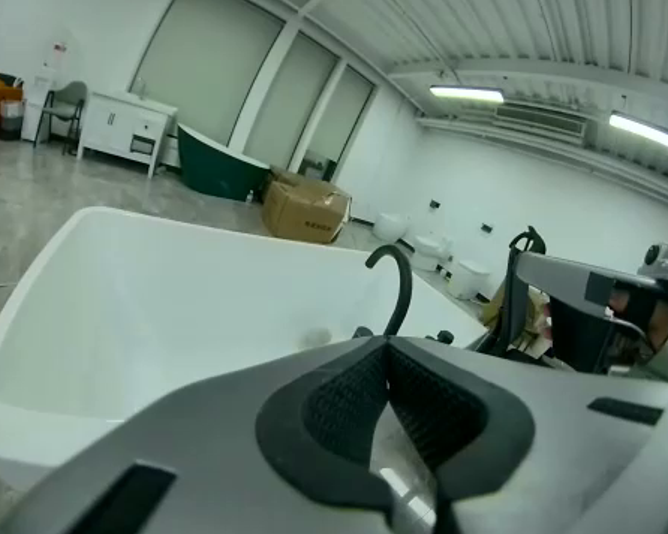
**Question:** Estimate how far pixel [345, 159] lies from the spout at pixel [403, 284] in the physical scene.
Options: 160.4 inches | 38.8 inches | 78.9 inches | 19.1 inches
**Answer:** 160.4 inches

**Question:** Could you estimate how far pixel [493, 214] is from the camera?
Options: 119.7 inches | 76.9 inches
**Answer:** 119.7 inches

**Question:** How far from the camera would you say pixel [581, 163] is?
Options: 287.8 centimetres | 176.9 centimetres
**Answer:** 176.9 centimetres

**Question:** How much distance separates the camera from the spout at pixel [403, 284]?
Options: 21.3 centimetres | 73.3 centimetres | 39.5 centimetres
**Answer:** 39.5 centimetres

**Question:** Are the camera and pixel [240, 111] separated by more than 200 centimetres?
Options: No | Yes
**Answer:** Yes

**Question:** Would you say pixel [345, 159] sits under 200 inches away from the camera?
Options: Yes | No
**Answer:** Yes

